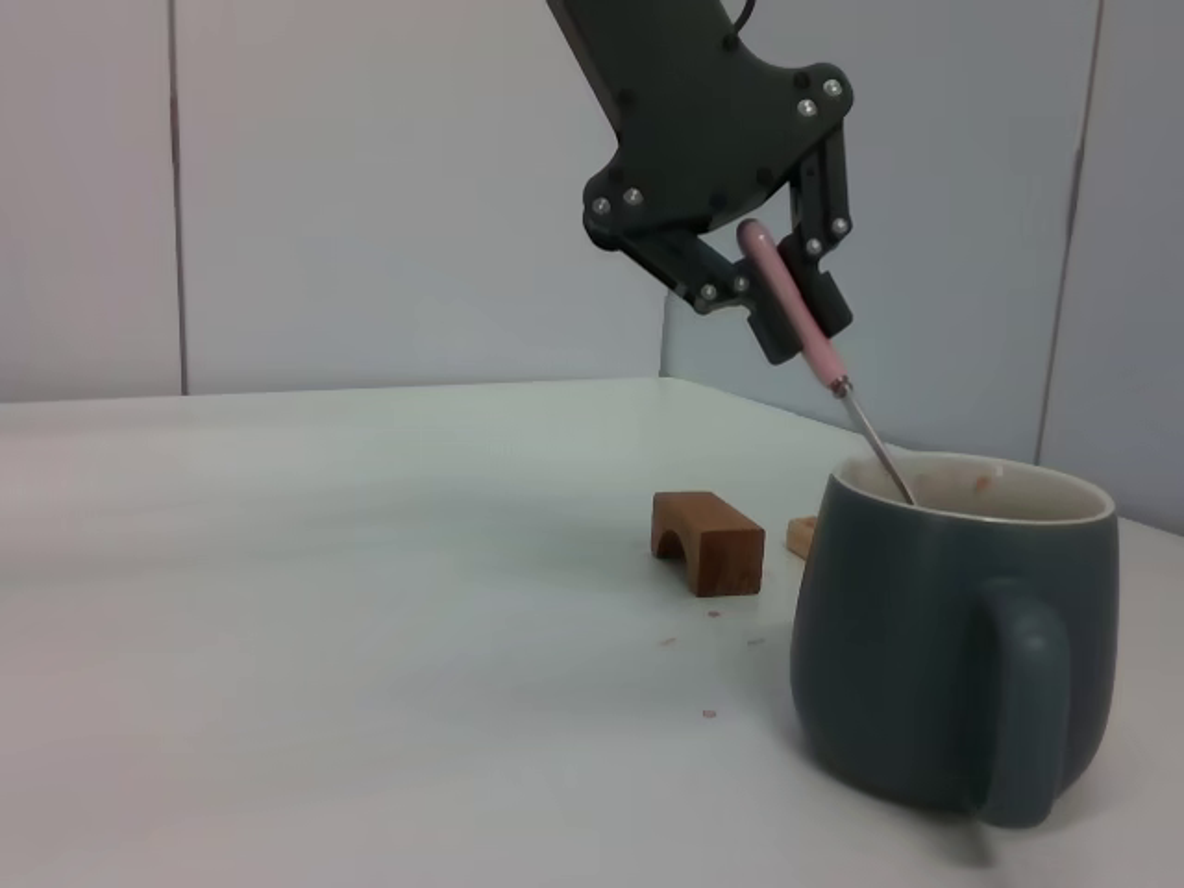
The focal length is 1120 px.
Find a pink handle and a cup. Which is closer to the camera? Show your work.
Pink handle: at (753, 239), depth ≈ 35.2 cm
Cup: at (955, 628), depth ≈ 29.5 cm
Comparison: 29.5 < 35.2
Closer to the camera: cup
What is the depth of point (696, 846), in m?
0.295
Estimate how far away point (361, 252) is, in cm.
86.1
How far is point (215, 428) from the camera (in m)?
0.722
